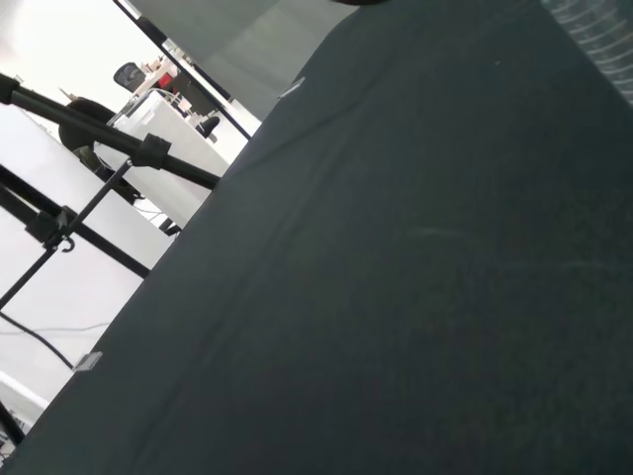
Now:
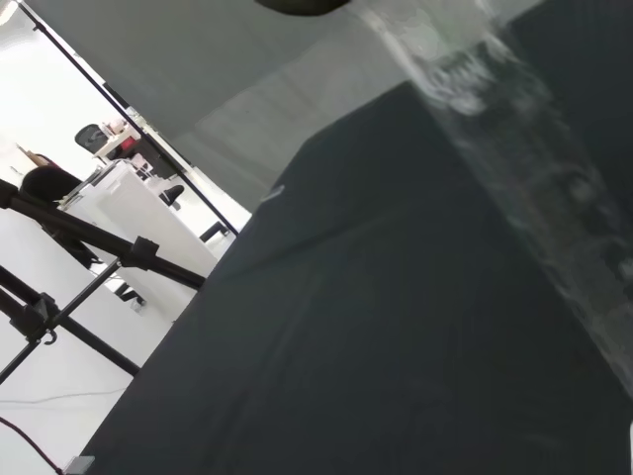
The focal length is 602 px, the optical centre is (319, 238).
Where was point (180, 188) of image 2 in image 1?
[216, 119]
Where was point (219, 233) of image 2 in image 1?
hidden
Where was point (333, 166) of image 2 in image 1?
[356, 46]
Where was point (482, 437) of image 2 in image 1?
[510, 278]
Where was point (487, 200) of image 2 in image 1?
[527, 35]
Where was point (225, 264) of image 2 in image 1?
[241, 158]
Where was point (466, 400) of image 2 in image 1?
[492, 242]
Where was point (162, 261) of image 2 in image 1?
[175, 160]
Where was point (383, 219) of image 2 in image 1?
[406, 82]
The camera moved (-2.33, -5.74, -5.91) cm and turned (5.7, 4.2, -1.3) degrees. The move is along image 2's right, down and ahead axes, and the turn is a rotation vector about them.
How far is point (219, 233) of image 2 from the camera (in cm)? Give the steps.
In image 1: hidden, so can't triangulate
Estimated depth ~ 390.0 cm
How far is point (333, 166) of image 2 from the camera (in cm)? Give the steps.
In image 1: (356, 46)
Lens distortion: small
With the camera's turn undone = (356, 46) rotated by (-5.7, -4.2, 1.3) degrees = (315, 111)
Parallax in y = 111 - 166 = -55 px
Pixels from centre = 111 - 238 = -127 px
Depth = (focal length * move down - pixels from centre * move ahead) / parallax = (602 * (-5.74) - (-127) * (-5.91)) / (-55) = (-3455.48 - 750.57) / (-55) = -4206.05 / (-55) = 76.5 cm
